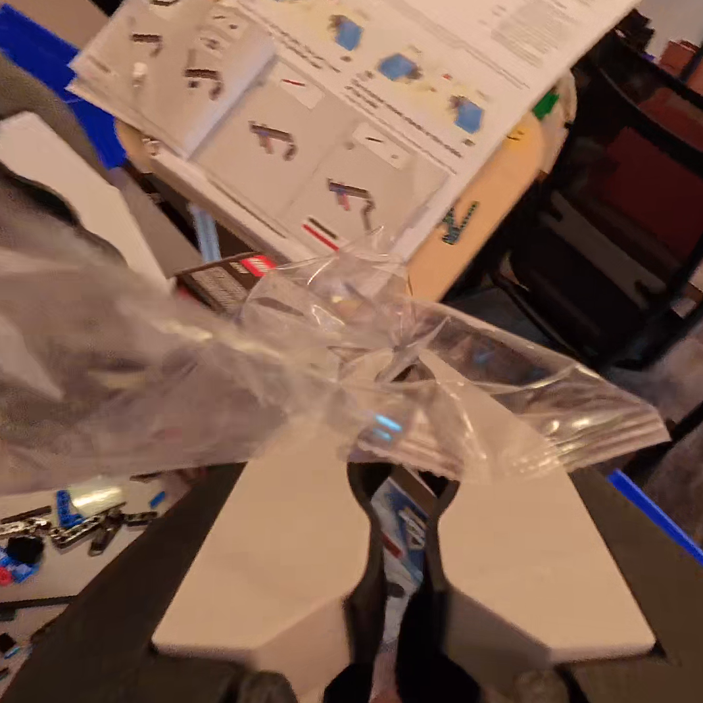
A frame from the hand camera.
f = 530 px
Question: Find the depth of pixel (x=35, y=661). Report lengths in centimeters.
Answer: Pixel (x=35, y=661) sits about 6.3 cm away.

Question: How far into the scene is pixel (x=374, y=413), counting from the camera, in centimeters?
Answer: Close to 9.0 cm.

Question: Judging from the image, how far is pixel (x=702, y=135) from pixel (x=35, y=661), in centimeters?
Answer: It comes to 129.5 cm.

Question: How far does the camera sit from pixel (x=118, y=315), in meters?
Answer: The depth is 0.109 m.

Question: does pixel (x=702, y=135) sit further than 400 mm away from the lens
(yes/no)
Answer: Yes

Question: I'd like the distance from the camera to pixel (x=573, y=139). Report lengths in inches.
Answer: Approximately 50.4 in.

